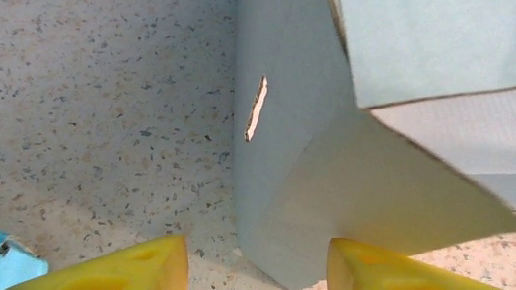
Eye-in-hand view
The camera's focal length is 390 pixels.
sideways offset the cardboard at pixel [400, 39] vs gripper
2.0 cm right
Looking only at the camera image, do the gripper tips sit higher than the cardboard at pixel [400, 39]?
no
